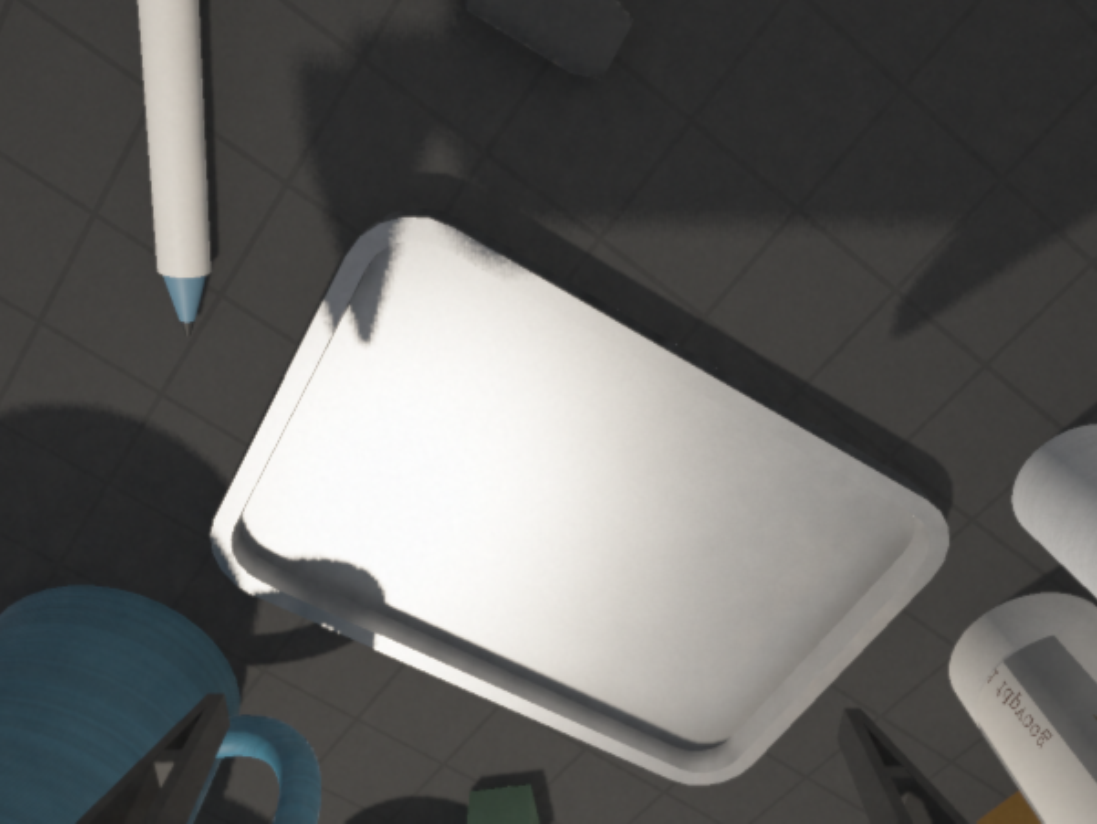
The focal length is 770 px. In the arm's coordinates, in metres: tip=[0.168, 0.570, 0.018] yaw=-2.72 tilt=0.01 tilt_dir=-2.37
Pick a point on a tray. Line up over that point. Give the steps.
Tray: pixel (564, 508)
Spot straight below the gripper: (533, 501)
Error right in the picture ≈ 0.008 m
Error up in the picture ≈ -0.002 m
Picture right, in the arm's axes = (cos(yaw), sin(yaw)) = (cos(-2.72), sin(-2.72)) = (-0.912, -0.409)
Picture up, in the arm's axes = (-sin(yaw), cos(yaw)) = (0.409, -0.912)
Move = error right × picture right + error up × picture up = 0.008 × (-0.912, -0.409) + (-0.002) × (0.409, -0.912) = (-0.008, -0.001) m
Target = tip + move = (0.168, 0.570) + (-0.008, -0.001) = (0.160, 0.569) m
Distance to move = √((-0.008)² + (-0.001)²) = 0.008 m
Already lined up (within 0.02 m)? 0.008 < 0.02, so yes
